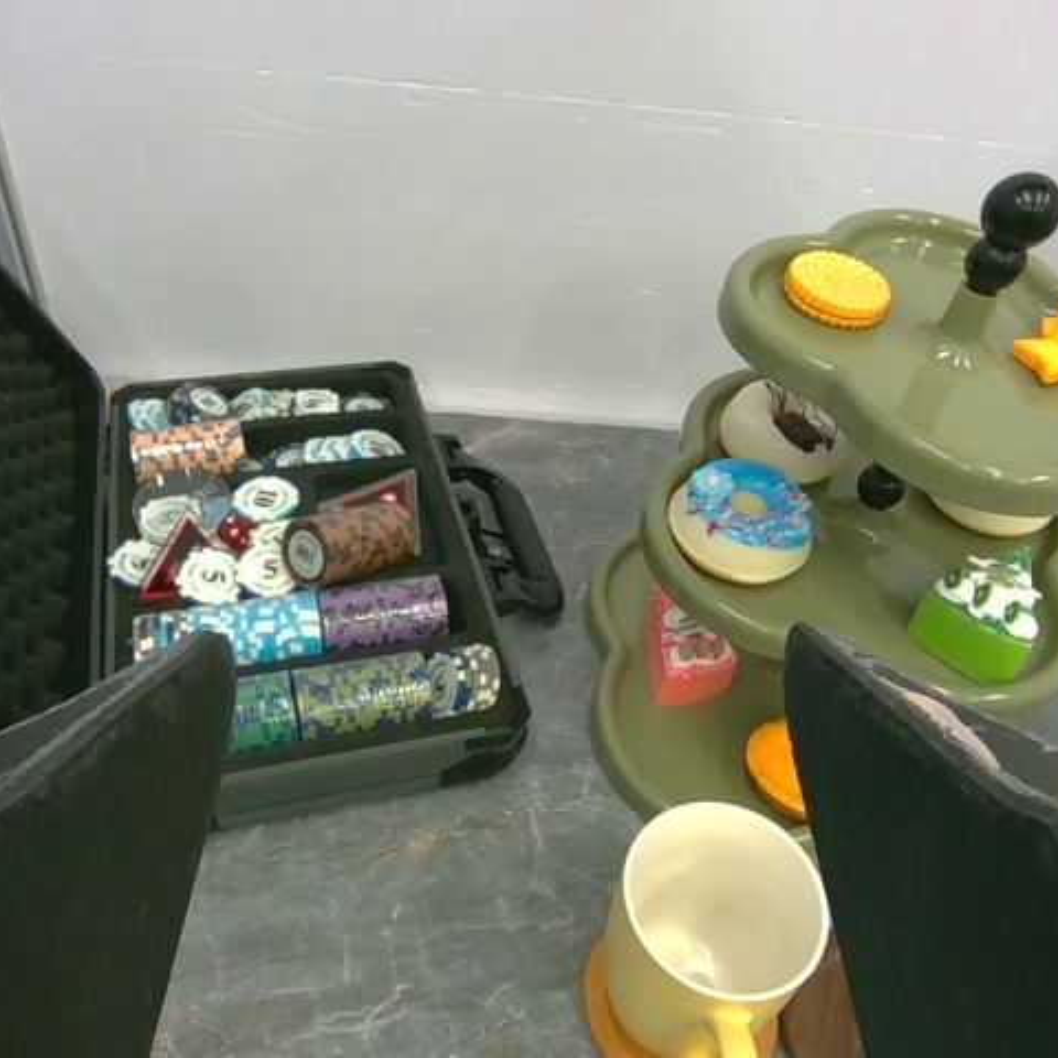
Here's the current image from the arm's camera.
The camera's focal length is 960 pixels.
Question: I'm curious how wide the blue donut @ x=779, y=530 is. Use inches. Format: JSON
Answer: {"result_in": 2.4}

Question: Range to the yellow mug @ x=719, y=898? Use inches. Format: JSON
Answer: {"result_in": 15.8}

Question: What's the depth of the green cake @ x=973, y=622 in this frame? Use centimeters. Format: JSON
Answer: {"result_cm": 41.7}

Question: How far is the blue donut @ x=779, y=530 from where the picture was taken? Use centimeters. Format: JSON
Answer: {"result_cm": 44.6}

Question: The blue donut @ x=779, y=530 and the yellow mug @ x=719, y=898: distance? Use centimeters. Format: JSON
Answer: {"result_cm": 16.6}

